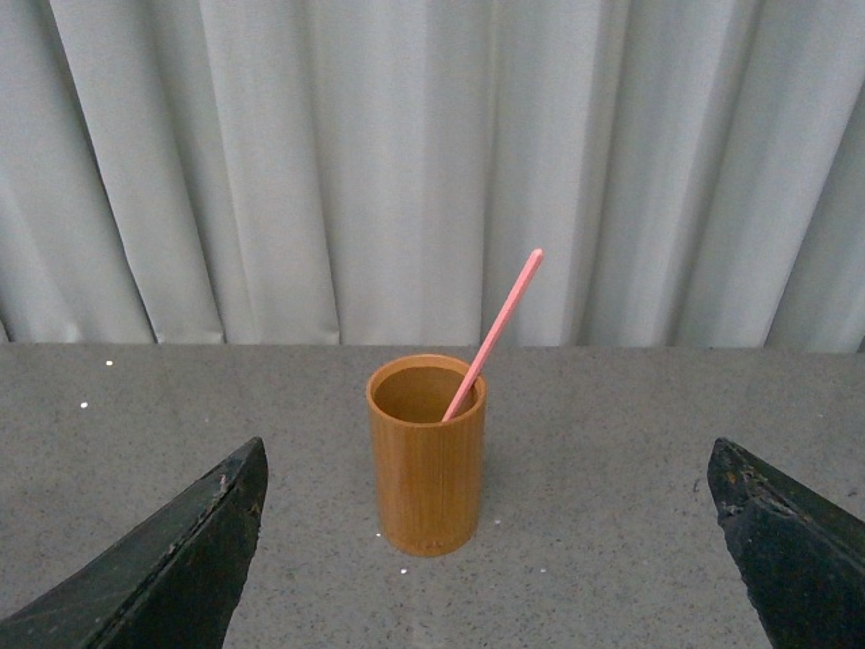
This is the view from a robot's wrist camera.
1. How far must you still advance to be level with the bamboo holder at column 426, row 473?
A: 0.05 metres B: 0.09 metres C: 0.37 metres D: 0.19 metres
D
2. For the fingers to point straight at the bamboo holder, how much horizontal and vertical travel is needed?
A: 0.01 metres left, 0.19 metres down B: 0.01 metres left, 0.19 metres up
A
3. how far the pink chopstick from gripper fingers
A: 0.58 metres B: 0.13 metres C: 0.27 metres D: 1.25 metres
C
